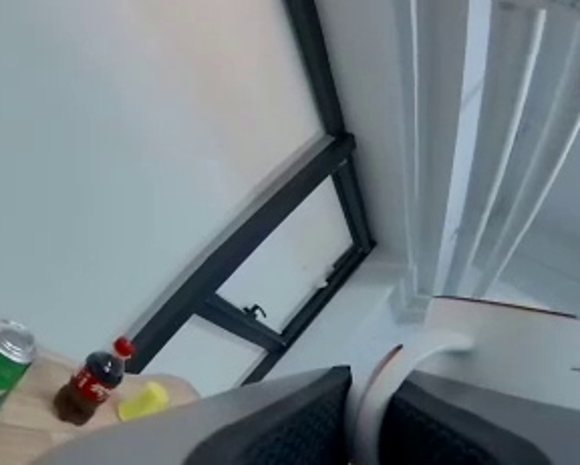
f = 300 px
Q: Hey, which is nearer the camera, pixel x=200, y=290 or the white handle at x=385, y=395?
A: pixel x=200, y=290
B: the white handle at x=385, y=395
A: B
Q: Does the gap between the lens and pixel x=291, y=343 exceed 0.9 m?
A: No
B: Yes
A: B
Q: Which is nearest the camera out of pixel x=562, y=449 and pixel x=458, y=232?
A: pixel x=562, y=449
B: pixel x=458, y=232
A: A
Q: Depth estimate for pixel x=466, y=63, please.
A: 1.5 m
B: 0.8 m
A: B
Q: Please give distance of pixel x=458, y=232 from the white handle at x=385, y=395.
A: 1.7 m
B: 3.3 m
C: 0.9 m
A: A
